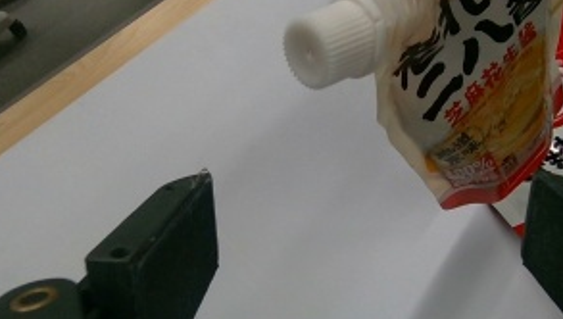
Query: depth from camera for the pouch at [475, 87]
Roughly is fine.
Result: 14 centimetres
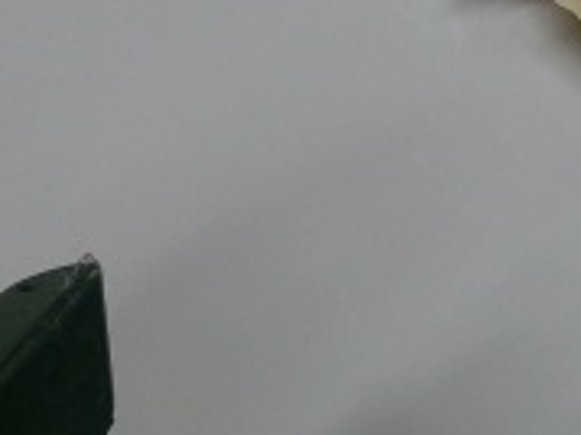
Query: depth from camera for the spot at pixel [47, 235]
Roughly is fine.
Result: 19 centimetres
